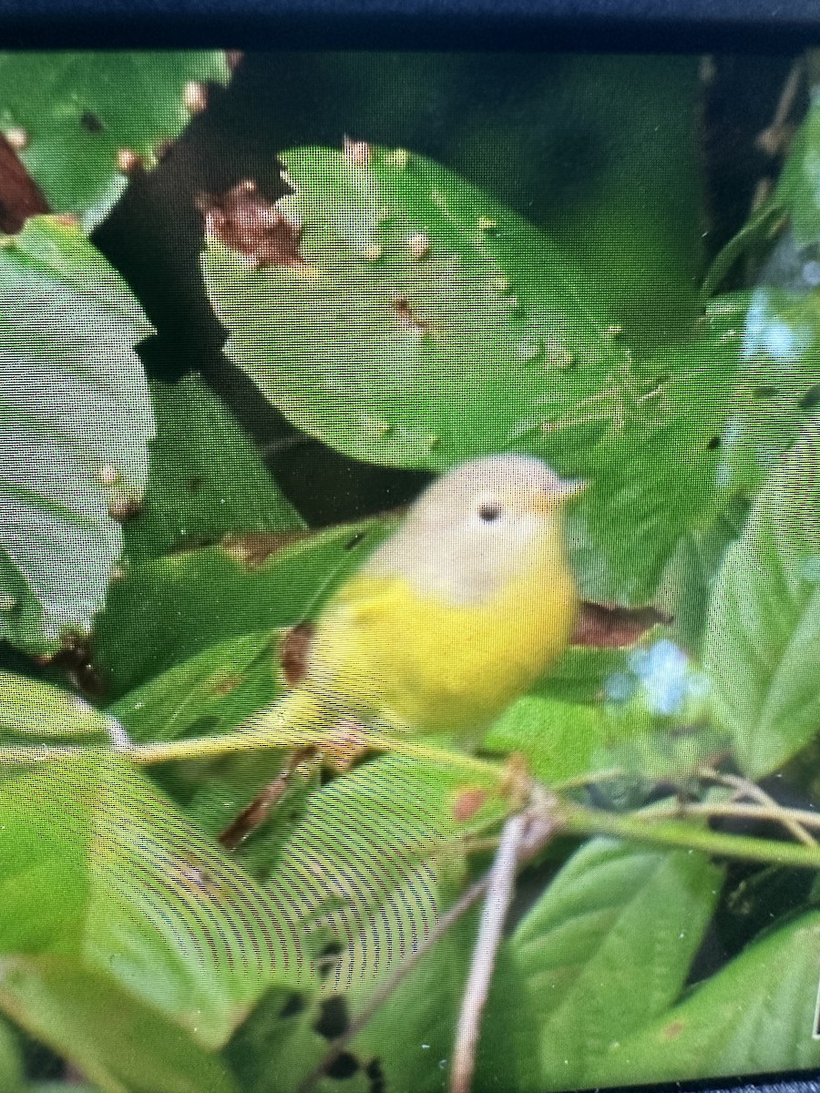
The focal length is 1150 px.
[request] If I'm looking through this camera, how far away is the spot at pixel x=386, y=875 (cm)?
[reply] 25.4 cm
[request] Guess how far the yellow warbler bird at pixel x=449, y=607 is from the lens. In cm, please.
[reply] 24.8 cm
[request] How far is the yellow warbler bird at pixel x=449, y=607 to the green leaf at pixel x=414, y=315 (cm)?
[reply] 6.2 cm
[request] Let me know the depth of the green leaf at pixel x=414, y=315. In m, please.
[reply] 0.242 m
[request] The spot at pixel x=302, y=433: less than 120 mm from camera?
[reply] no
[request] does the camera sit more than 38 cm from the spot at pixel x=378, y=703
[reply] no
